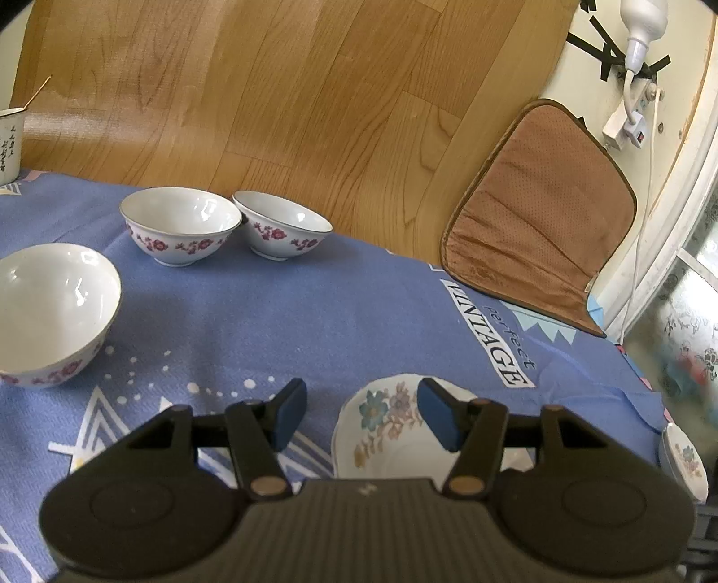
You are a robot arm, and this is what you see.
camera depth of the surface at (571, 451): 6.4 centimetres.
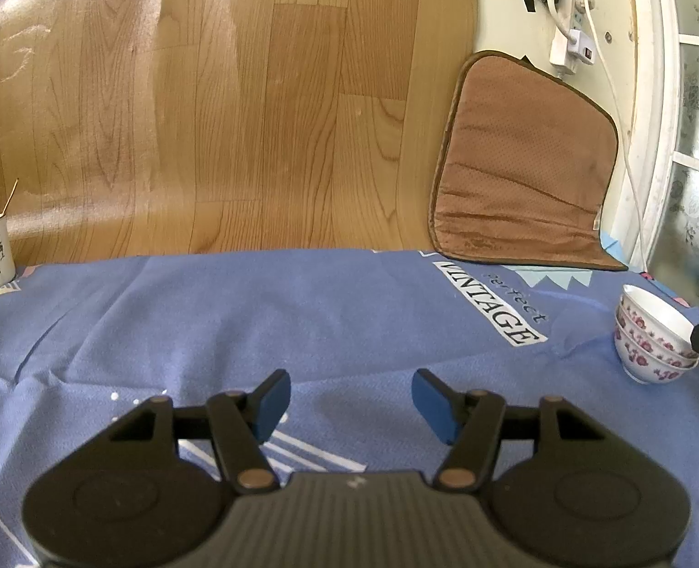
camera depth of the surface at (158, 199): 38.7 centimetres.
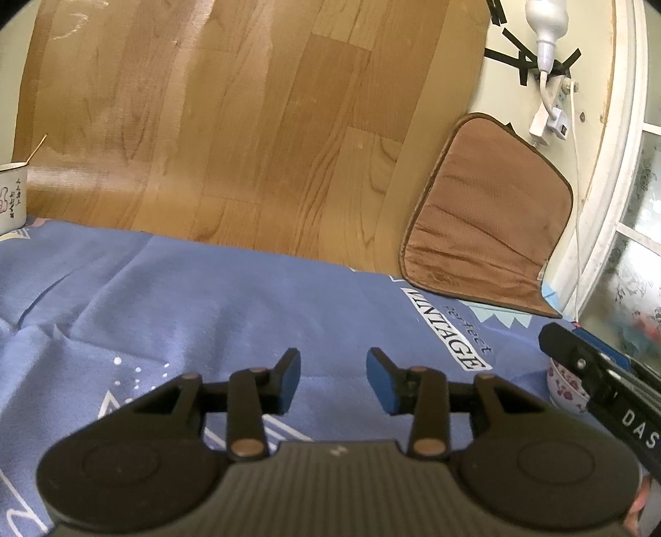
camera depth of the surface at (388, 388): 10.8 centimetres.
